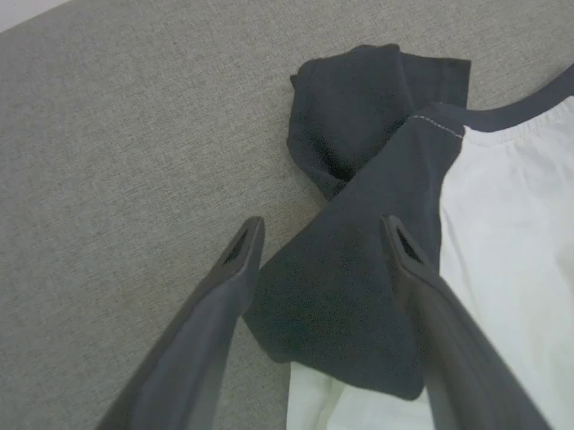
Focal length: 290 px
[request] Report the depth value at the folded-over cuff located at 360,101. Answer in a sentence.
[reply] The folded-over cuff located at 360,101 has a depth from the camera of 6.4 inches.
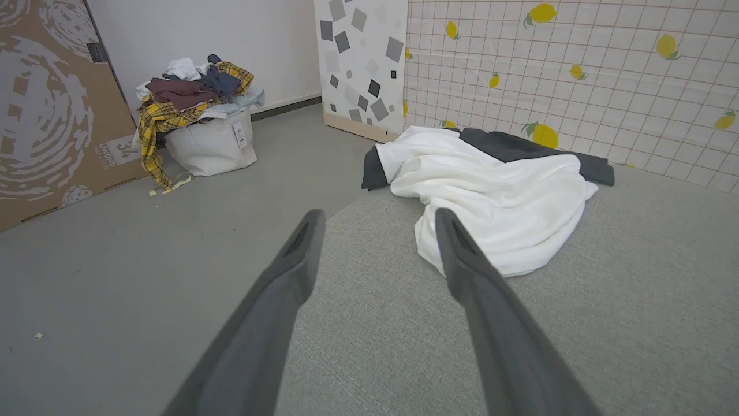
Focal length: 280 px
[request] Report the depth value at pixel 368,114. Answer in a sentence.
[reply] Pixel 368,114 has a depth from the camera of 55.0 inches.
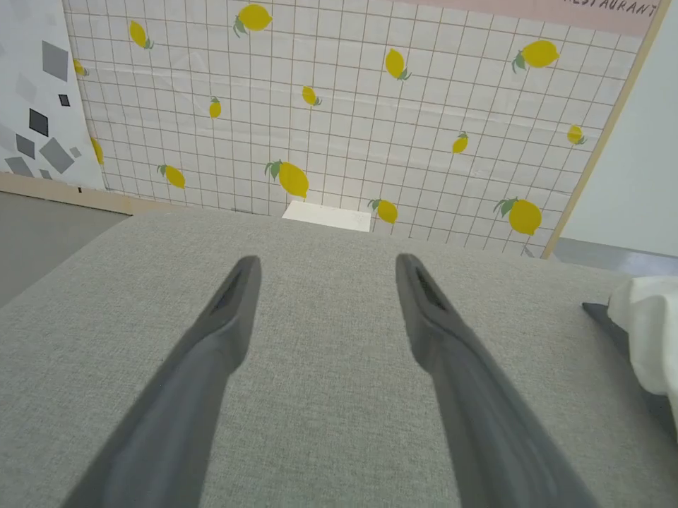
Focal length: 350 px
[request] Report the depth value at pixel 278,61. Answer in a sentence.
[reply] Pixel 278,61 has a depth from the camera of 29.2 inches.
